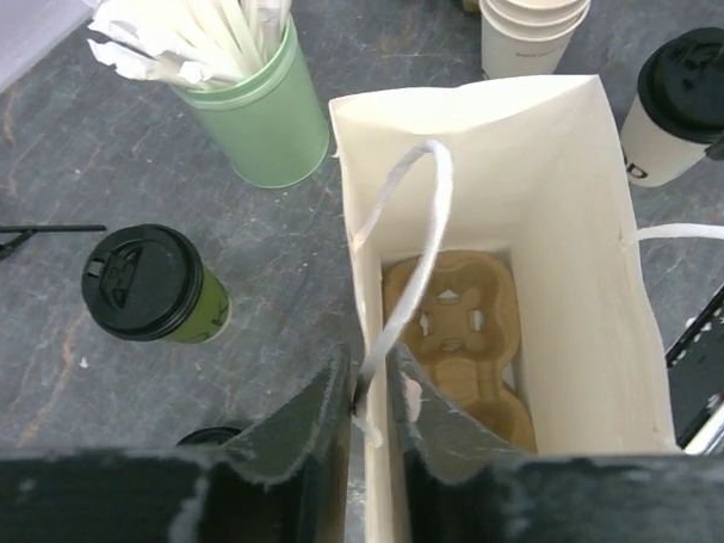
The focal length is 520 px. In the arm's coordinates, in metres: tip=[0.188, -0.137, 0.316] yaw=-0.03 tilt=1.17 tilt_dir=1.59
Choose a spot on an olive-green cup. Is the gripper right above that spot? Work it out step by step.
Olive-green cup: pixel (156, 298)
Where the gripper would land: (413, 409)
Error right in the picture ≈ -0.176 m
Error up in the picture ≈ 0.073 m
Picture right, in the arm's axes = (cos(yaw), sin(yaw)) = (cos(-0.03), sin(-0.03)) = (1.000, -0.030)
Picture up, in the arm's axes = (-sin(yaw), cos(yaw)) = (0.030, 1.000)
Move = error right × picture right + error up × picture up = -0.176 × (1.000, -0.030) + 0.073 × (0.030, 1.000) = (-0.174, 0.078) m
New position = tip + move = (0.188, -0.137) + (-0.174, 0.078) = (0.014, -0.059) m
Length of the move = √((-0.174)² + 0.078²) = 0.191 m
Lined up (within 0.02 m)? 0.191 ≥ 0.02, so no
